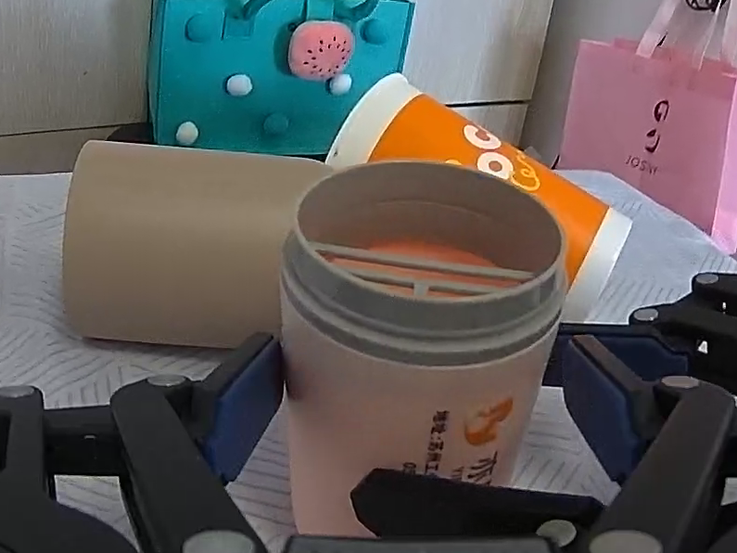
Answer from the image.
Prompt: Given that the teal bag at <261, 59> won't move, must the tan cup at <437, 327> go left or right to reach it?
Response: left

Prompt: Horizontally in the photo, is the path from the orange cup at <396, 122> to the teal bag at <261, 59> to the right or to the left?
Response: left

Prompt: Does the tan cup at <437, 327> need to move down or up in the image so that it reaches the teal bag at <261, 59>?
Response: up

Prompt: Is the tan cup at <437, 327> too wide to be grasped by fingers that can open only to 4 cm?
Response: yes

Prompt: Quick one: is the orange cup at <396, 122> closer to the lens than the tan cup at <437, 327>, or farther?
Response: farther

Prompt: Moving the orange cup at <396, 122> so it sits at the teal bag at <261, 59>: farther from the camera, or closer to the camera?
Response: farther

